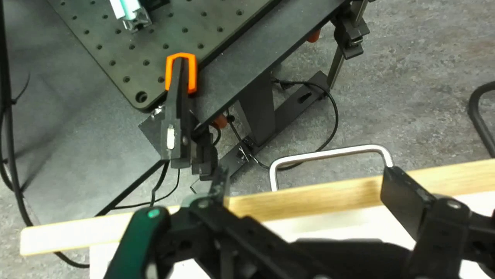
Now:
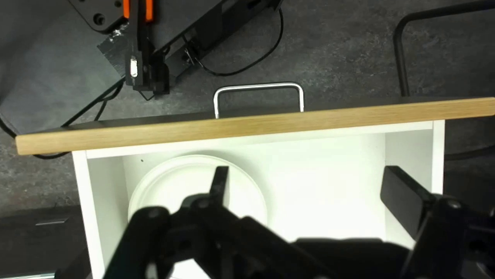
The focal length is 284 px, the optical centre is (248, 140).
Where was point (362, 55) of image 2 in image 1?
[435, 134]
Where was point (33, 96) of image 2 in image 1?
[66, 186]
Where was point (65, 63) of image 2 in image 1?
[104, 147]
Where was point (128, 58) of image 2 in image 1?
[166, 128]
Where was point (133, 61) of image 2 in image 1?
[170, 130]
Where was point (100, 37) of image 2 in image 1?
[142, 116]
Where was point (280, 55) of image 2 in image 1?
[338, 144]
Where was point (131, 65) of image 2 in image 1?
[168, 136]
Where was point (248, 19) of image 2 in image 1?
[300, 113]
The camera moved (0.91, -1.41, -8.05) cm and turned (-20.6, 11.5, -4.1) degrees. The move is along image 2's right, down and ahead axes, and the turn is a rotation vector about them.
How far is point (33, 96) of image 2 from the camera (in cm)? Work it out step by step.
In image 1: (66, 186)
Lens distortion: small
Corrected for the turn = (66, 186) rotated by (20.6, -11.5, 4.1) degrees = (-32, 63)
Parallax in x = -32 − 33 = -65 px
Pixels from centre = -32 − 248 = -280 px
Depth = (focal length × move right − pixels from centre × move ahead) ÷ parallax = (284 × 0.91 − (-280) × (-8.05)) ÷ (-65) = (258.44 − 2254) ÷ (-65) = -1995.56 ÷ (-65) = 30.7 cm
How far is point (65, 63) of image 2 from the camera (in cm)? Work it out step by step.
In image 1: (104, 147)
Lens distortion: small
Corrected for the turn = (104, 147) rotated by (20.6, -11.5, 4.1) degrees = (12, 19)
Parallax in x = 12 − 65 = -53 px
Pixels from centre = 12 − 248 = -236 px
Depth = (focal length × move right − pixels from centre × move ahead) ÷ parallax = (284 × 0.91 − (-236) × (-8.05)) ÷ (-53) = (258.44 − 1899.8) ÷ (-53) = -1641.36 ÷ (-53) = 31.0 cm
